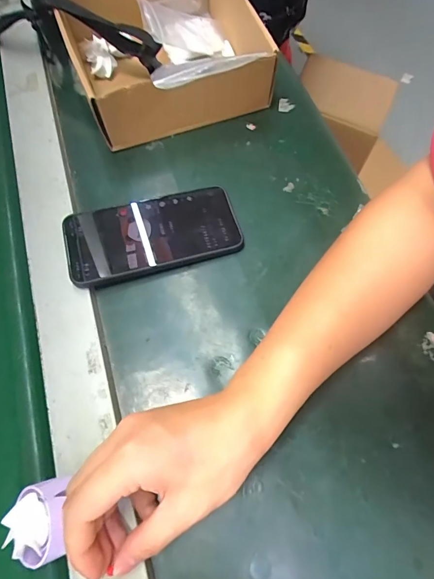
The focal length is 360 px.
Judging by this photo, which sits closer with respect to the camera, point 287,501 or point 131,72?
point 287,501

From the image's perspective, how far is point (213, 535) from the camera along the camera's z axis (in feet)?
0.89

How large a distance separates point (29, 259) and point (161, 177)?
15.3 cm

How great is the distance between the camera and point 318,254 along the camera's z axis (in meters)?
0.36

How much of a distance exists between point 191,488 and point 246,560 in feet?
0.28

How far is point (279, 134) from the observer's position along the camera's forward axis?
410mm

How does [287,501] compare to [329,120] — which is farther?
[329,120]

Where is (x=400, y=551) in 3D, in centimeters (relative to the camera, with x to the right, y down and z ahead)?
(13.1, 18.6, 26.7)

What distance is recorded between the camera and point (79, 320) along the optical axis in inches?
12.91

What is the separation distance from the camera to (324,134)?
1.365 feet

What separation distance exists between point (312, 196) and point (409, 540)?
30.6cm

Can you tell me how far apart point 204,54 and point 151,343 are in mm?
345

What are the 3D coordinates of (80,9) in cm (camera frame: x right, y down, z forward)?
(-14.7, -30.1, 38.1)

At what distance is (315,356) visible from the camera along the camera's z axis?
0.870 feet

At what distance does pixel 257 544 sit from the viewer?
0.882 feet

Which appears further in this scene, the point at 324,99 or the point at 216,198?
the point at 324,99

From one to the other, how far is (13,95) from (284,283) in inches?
14.84

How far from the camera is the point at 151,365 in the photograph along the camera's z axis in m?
0.32

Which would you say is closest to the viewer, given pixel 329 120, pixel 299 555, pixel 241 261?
pixel 299 555

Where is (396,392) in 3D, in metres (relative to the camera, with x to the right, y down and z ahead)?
(0.152, 0.086, 0.309)

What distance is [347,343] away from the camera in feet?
0.90

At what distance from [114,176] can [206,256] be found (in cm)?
14.4

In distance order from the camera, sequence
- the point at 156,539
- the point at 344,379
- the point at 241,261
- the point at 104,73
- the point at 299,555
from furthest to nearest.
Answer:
the point at 104,73, the point at 241,261, the point at 344,379, the point at 299,555, the point at 156,539
